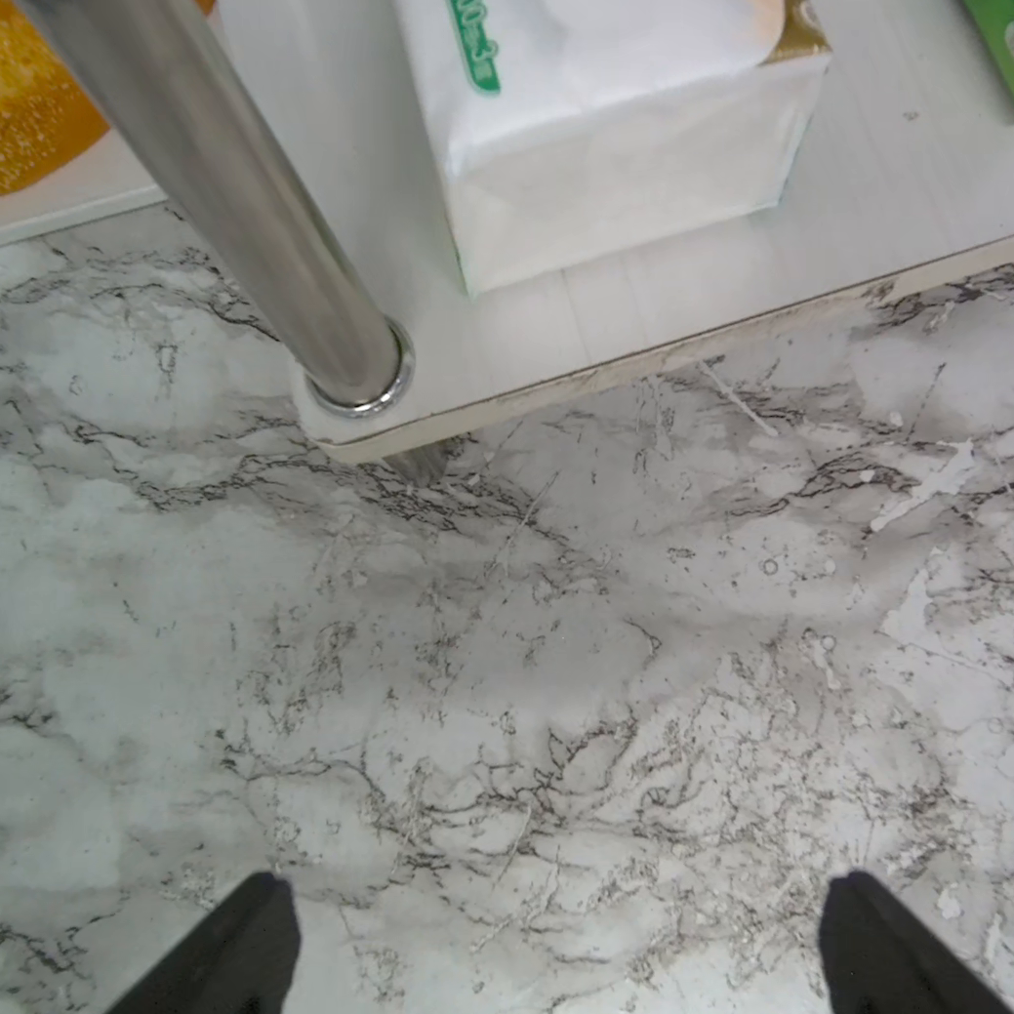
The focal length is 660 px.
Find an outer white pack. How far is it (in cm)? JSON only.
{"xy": [619, 67], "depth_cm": 13.1}
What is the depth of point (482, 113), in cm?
13.2
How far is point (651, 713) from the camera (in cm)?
22.0
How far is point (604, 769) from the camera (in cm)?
21.8
